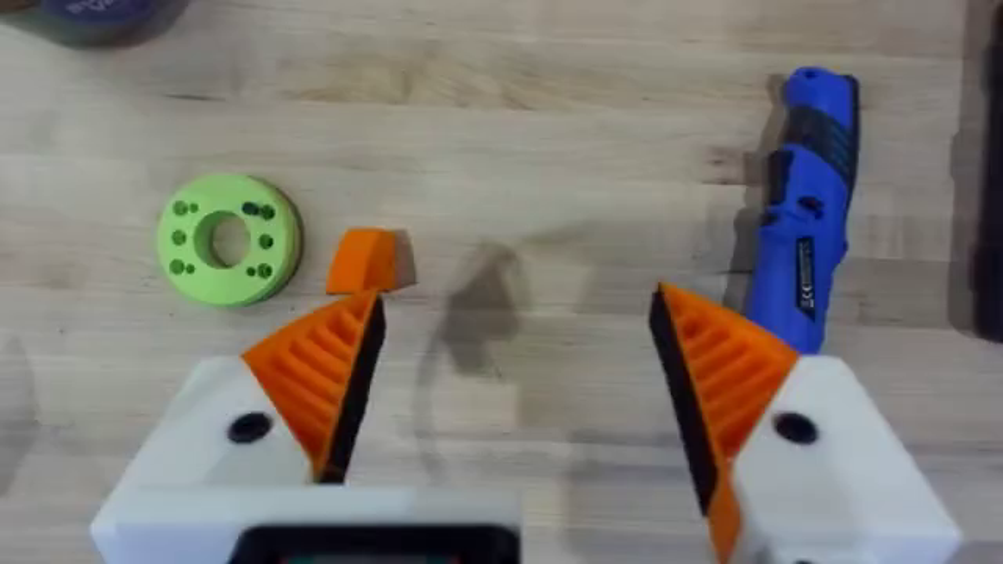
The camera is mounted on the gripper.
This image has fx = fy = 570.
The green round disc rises 0.02 m from the tabletop.
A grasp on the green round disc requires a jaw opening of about 0.09 m.
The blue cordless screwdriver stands 0.05 m high.
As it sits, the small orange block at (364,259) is 0.09 m tall.
